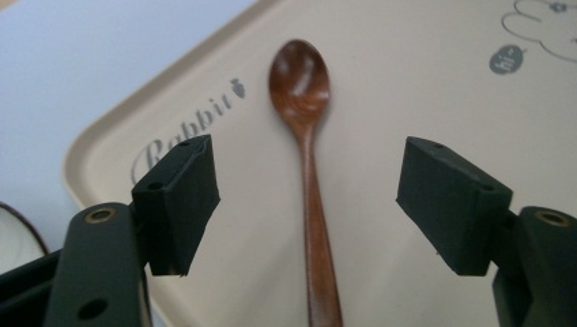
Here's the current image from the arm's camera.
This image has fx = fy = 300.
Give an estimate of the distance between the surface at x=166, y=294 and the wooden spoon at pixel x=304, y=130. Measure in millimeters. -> It comes to 122 mm.
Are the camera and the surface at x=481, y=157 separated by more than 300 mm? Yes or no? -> No
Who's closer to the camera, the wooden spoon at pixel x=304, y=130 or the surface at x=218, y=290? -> The surface at x=218, y=290, I think.
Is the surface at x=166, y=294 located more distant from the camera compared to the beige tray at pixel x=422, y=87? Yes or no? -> No
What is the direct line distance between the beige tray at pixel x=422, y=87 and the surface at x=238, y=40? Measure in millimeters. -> 146 mm
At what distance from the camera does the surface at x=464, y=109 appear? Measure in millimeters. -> 191 mm or so.
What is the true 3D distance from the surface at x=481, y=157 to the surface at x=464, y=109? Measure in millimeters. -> Straight line: 35 mm.
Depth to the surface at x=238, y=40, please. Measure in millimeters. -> Approximately 240 mm.
